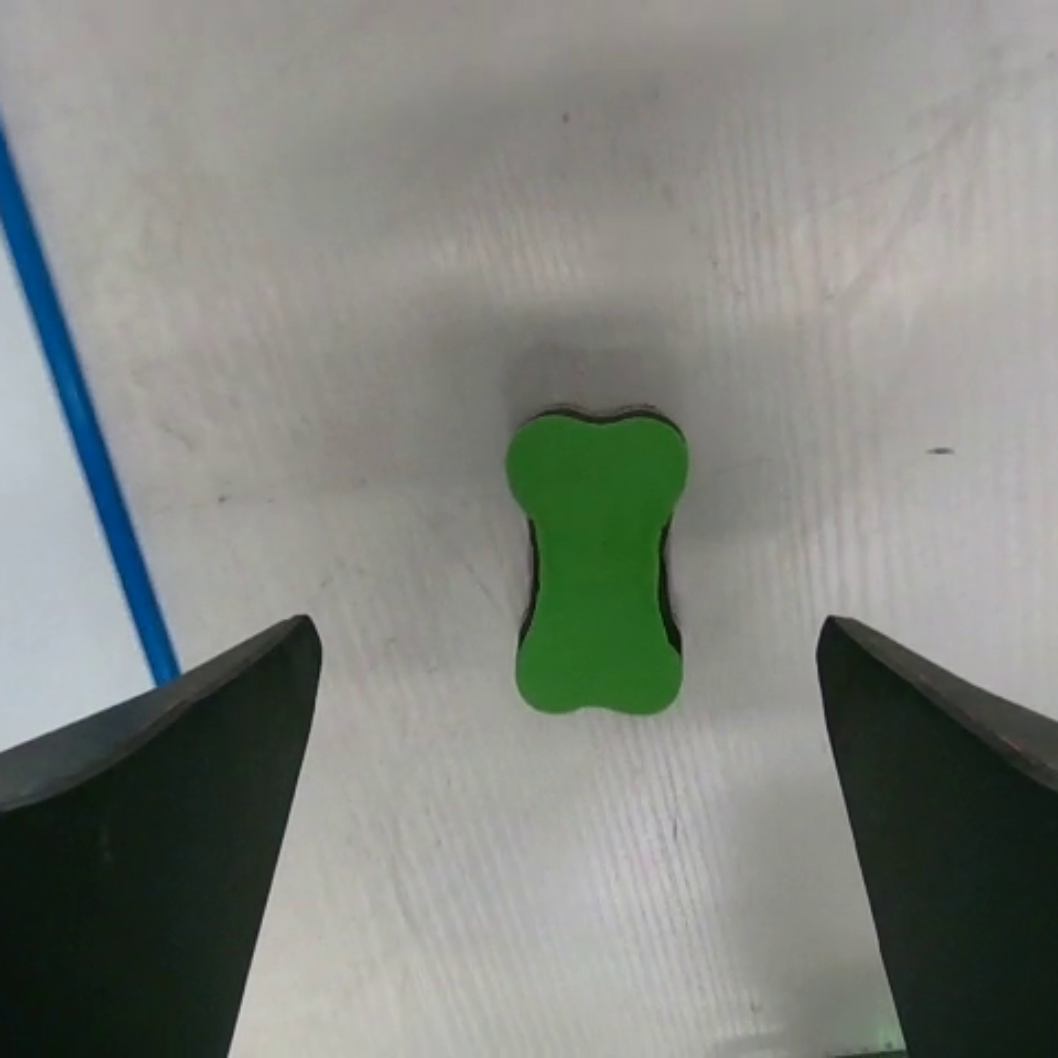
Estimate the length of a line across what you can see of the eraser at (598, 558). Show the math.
Physical size ≈ 7.1 cm
Edges: (598, 417), (598, 706)
Size in pixels = 706 - 417 = 289 px
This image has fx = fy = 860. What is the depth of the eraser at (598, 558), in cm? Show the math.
Distance from the camera = focal length * physical size / size in pixels = 860 * 7.1 / 289 = 21.1 cm
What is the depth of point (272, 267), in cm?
19.1
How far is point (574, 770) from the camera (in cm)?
22.8
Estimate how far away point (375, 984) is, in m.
0.254
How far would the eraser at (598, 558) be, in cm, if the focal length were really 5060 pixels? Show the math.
Distance from the camera = focal length * physical size / size in pixels = 5060 * 7.1 / 289 = 124.3 cm
